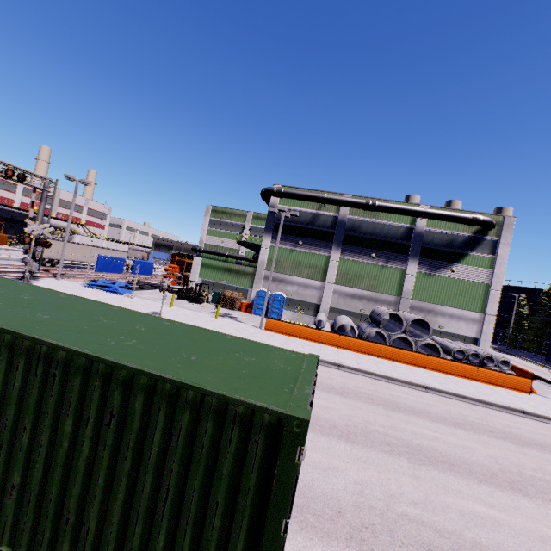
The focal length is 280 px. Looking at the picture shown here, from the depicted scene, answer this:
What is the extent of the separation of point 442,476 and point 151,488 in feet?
29.5

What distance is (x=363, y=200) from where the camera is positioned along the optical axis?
28.7 meters

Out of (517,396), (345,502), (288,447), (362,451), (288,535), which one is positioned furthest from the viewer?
(517,396)

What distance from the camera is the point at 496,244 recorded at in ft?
91.3

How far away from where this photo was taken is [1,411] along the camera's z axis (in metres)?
3.03

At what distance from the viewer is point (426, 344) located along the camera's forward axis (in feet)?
83.9

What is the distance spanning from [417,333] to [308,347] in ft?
38.1

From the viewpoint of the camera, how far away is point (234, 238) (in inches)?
1957

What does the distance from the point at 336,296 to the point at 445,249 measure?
40.0 feet

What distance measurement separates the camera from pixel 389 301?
29375mm

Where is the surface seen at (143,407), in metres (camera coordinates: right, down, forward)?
(-1.29, 1.29, 2.70)

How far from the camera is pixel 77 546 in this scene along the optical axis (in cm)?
274

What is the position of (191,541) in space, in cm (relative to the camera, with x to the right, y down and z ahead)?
(-77, 246, 254)

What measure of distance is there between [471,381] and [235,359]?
21917mm

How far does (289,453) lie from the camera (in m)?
2.33

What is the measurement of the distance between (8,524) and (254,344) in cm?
331

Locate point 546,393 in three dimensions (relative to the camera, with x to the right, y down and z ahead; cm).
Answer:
(2088, 906, 2125)

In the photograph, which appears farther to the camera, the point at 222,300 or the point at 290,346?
the point at 222,300

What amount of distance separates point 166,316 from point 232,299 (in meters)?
11.4

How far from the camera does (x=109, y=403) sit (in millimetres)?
2738

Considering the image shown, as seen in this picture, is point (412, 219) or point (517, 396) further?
point (412, 219)

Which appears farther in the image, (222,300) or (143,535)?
(222,300)

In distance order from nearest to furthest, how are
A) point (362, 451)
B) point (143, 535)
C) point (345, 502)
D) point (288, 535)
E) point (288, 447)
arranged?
point (288, 447), point (143, 535), point (288, 535), point (345, 502), point (362, 451)
